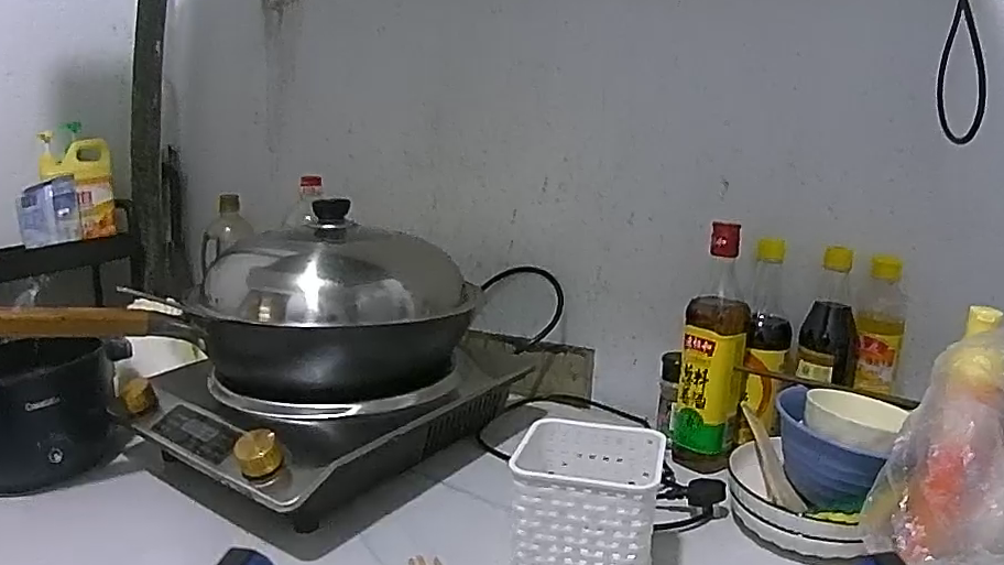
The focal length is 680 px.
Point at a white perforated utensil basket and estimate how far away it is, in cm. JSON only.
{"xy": [581, 480], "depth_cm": 43.2}
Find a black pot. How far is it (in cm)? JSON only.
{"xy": [19, 405], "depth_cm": 50.9}
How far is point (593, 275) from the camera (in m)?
0.852
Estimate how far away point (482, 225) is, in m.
0.904
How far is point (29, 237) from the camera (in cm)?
89.2
